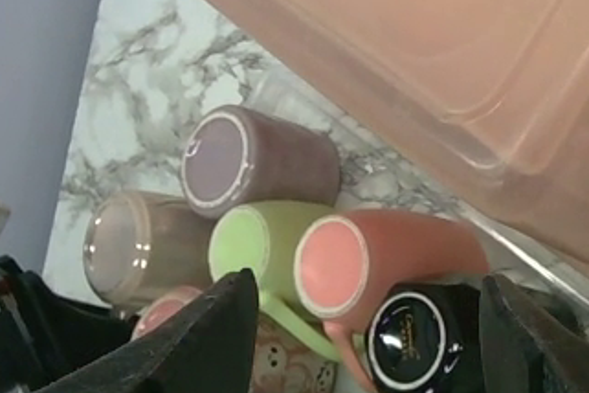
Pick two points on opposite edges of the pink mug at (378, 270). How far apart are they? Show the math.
Physical size ≈ 9.6 cm
Edge pixels: (325, 329), (430, 215)
Size in pixels = √((430 - 325)² + (329 - 215)²) = 155 px
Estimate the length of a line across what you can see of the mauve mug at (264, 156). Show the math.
Physical size ≈ 11.3 cm
Edge pixels: (181, 166), (335, 148)
Size in pixels = √((335 - 181)² + (166 - 148)²) = 155 px
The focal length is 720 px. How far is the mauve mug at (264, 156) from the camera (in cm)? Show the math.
Distance from the camera = focal length · physical size / size in pixels = 720 · 11.3 / 155 = 52.5 cm
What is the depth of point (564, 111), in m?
0.216
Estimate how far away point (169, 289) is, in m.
0.509
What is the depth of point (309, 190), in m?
0.519
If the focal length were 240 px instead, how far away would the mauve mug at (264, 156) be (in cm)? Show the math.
Distance from the camera = focal length · physical size / size in pixels = 240 · 11.3 / 155 = 17.5 cm
